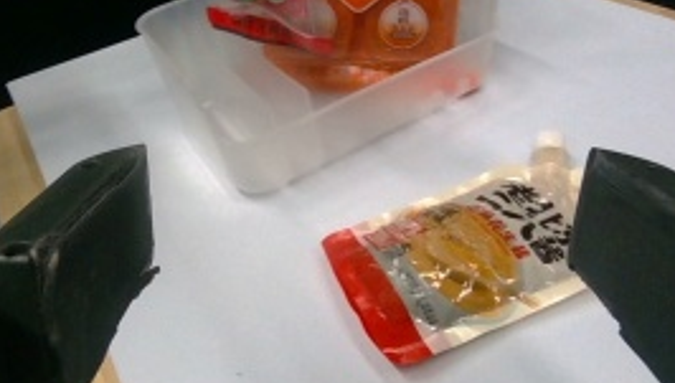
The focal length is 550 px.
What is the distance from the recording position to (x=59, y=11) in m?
1.123

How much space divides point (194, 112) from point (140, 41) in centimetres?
26.4

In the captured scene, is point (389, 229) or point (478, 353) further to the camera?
point (389, 229)

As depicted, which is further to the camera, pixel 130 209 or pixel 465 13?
pixel 465 13

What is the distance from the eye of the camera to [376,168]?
36.8 centimetres

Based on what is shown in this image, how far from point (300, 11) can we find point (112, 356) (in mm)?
204

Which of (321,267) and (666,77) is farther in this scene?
(666,77)

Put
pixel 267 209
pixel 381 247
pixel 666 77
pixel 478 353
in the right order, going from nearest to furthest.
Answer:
pixel 478 353
pixel 381 247
pixel 267 209
pixel 666 77

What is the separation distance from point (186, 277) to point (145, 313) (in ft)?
0.097

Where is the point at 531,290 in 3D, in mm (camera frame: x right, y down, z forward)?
(93, 47, 275)

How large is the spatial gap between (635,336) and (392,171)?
28.3cm

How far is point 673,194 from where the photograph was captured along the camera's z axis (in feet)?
0.253

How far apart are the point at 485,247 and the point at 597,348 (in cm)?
6.6

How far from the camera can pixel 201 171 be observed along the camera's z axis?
1.266 ft

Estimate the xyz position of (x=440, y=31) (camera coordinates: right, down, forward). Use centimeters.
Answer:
(7.7, -12.0, 41.1)

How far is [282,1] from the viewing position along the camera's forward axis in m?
0.287

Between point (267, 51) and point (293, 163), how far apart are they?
0.118 m

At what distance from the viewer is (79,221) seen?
0.069 m

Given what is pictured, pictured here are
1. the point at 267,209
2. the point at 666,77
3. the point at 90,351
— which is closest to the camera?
the point at 90,351

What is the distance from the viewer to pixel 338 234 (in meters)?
0.314

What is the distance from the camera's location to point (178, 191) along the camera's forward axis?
1.218 feet

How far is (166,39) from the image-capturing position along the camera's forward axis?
0.391m

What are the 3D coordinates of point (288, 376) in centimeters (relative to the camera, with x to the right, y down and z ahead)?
(-2.4, 8.7, 26.6)
